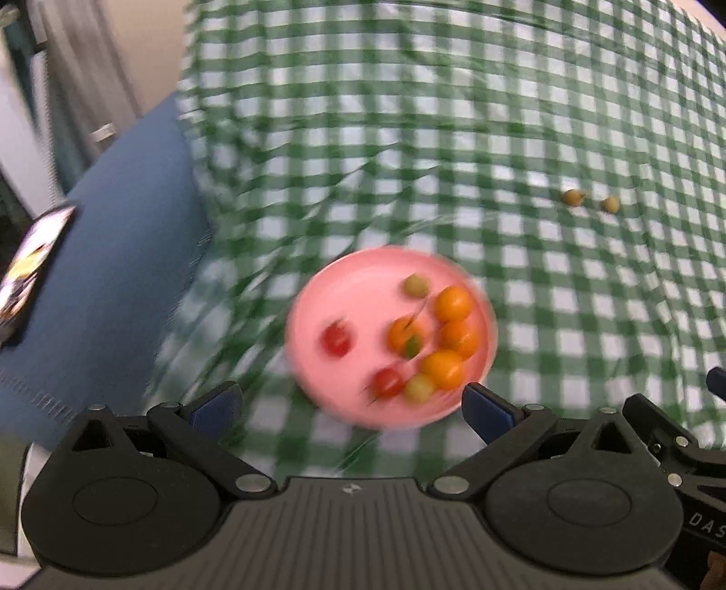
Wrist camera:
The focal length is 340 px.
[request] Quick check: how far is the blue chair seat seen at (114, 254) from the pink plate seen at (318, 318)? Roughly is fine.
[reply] roughly 8 in
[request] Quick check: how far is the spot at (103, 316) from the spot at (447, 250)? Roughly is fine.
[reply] roughly 15 in
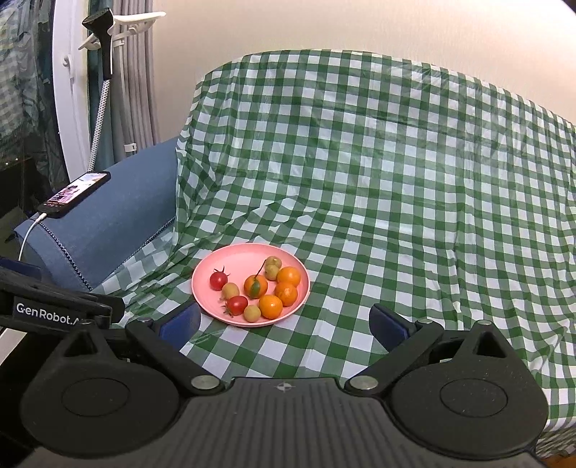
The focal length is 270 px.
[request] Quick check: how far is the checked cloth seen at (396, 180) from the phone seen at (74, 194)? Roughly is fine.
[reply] roughly 29 in
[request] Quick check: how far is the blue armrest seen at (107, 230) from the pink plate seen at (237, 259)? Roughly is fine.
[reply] roughly 10 in
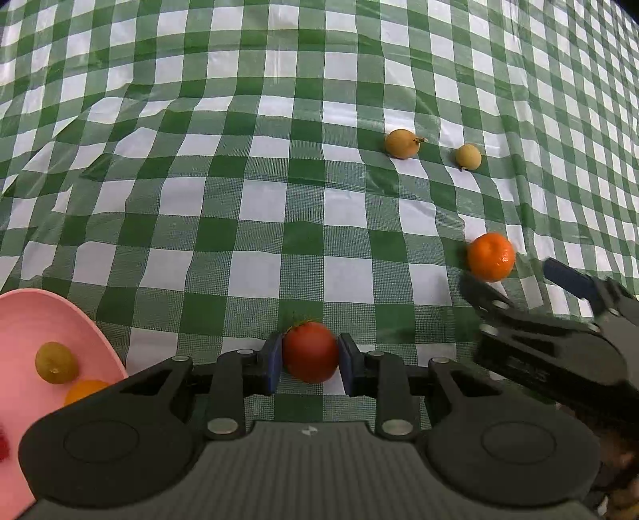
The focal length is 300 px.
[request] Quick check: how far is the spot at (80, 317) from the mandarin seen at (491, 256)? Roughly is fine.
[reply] roughly 11 in
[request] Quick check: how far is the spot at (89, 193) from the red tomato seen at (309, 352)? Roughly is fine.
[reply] roughly 8 in
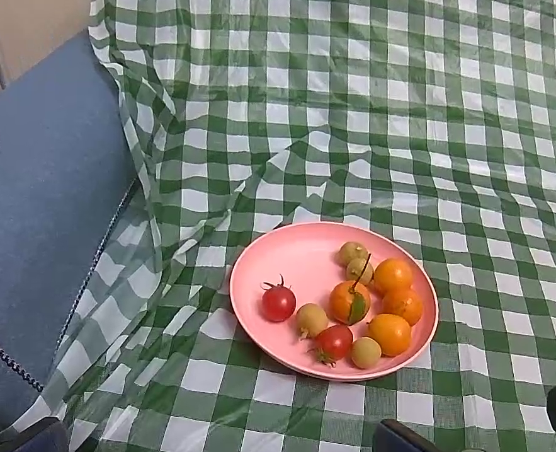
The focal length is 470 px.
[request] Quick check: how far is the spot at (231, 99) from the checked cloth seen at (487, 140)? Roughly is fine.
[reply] roughly 15 in
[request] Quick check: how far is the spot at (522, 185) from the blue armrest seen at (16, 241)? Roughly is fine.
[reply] roughly 25 in
